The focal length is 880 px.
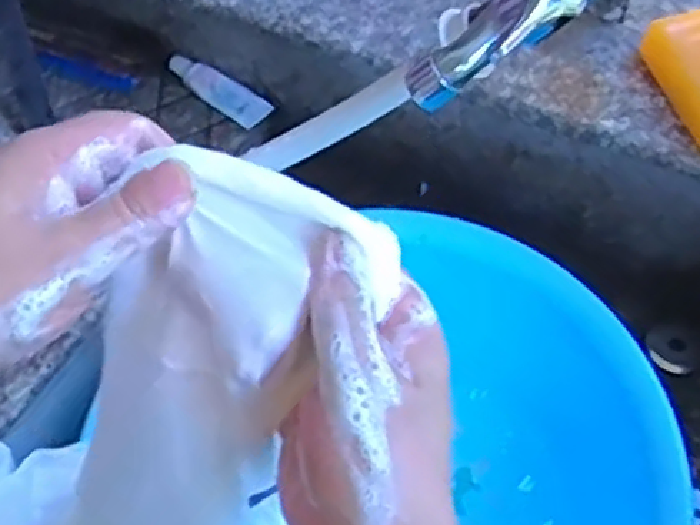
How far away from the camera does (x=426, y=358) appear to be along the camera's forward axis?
300 millimetres

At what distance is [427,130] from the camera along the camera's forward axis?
2.275 feet

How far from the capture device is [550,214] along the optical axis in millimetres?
721

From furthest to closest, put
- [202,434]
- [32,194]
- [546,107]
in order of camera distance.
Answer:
[546,107]
[202,434]
[32,194]

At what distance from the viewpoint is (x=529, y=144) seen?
2.186 ft

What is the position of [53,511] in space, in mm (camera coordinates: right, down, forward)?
(-169, 142, 516)

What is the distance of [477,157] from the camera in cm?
69.9

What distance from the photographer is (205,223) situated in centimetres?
29.4

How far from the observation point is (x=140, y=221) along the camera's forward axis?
0.920ft

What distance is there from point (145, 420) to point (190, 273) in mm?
112

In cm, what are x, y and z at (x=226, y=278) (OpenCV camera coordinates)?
(-4.1, 0.5, 29.6)

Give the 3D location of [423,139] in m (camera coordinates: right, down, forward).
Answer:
(0.059, -0.099, 0.702)

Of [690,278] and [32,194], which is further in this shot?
[690,278]

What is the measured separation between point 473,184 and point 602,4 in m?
0.187

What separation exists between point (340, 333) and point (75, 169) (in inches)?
3.95

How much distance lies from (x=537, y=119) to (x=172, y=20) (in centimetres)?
32.7

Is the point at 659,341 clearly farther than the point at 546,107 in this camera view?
Yes

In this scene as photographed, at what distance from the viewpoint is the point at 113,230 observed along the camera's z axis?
0.907 ft

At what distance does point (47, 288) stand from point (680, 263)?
56.5 cm

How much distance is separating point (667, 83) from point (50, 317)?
1.417 feet

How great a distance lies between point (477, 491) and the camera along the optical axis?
639 mm

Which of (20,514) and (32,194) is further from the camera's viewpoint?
(20,514)

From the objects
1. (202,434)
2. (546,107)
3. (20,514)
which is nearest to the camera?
(202,434)
